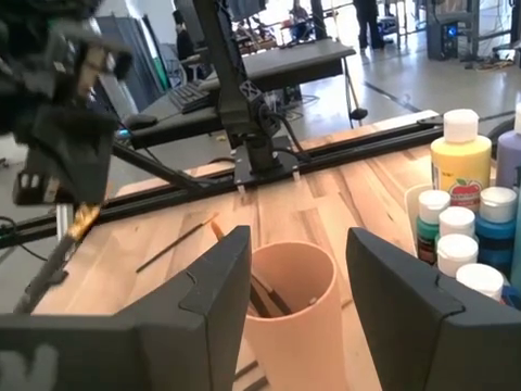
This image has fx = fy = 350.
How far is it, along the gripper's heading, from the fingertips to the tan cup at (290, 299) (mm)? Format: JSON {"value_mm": 139}
